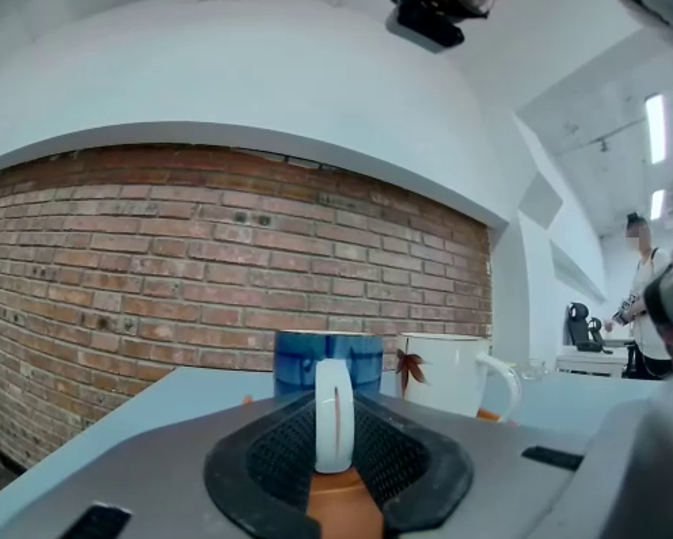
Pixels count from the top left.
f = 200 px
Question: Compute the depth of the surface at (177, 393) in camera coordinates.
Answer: 28.1 centimeters

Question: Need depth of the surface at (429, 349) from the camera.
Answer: 13.3 centimeters

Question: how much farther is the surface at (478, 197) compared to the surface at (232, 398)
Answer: 44.3 centimeters

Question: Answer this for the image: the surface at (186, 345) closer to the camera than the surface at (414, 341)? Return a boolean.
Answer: False

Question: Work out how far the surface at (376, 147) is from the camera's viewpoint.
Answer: 61.6 centimeters

